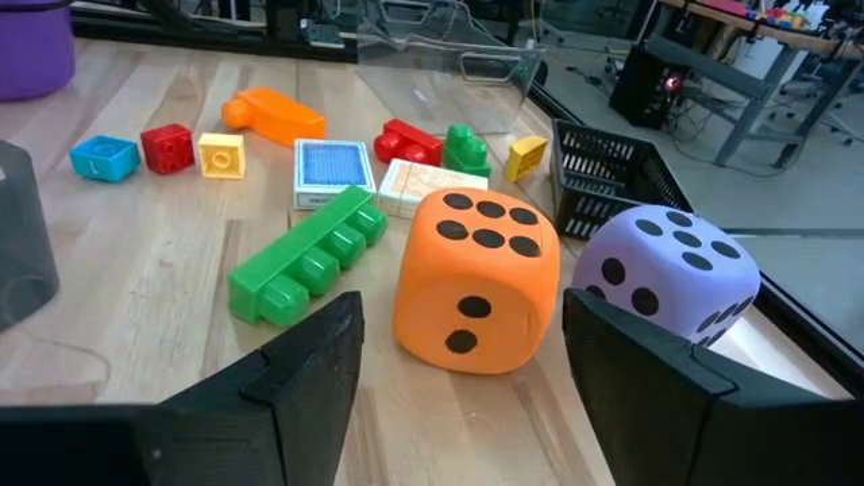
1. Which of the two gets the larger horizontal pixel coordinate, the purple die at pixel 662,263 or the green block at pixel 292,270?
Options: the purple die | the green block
the purple die
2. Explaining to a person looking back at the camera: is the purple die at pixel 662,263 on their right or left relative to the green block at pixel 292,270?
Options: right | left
left
